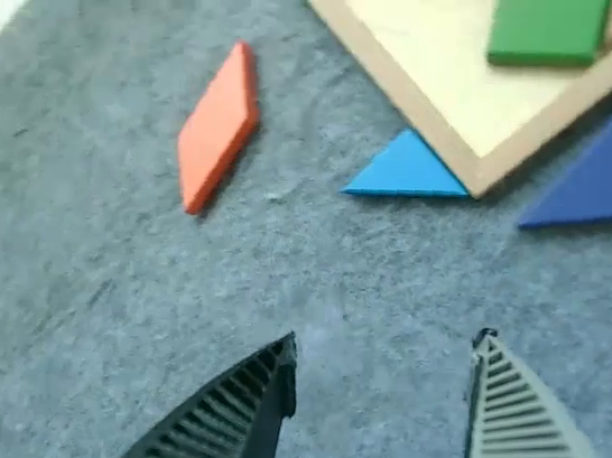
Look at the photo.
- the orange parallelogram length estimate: 6.2 cm.
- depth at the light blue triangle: 19.2 cm.
